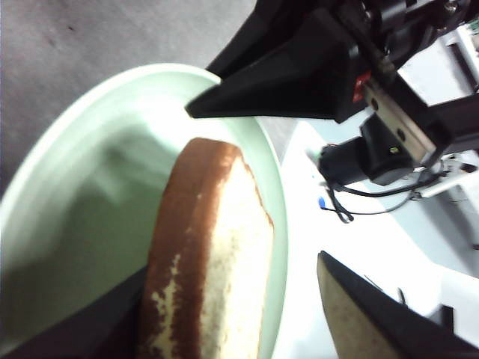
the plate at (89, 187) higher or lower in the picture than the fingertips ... higher
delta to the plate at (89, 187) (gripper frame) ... 6 centimeters to the left / 2 centimeters up / 2 centimeters forward
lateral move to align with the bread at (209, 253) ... 1 centimeter to the left
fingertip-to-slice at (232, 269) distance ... 3 centimeters
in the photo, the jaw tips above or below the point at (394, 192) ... below
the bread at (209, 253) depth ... 8 centimeters
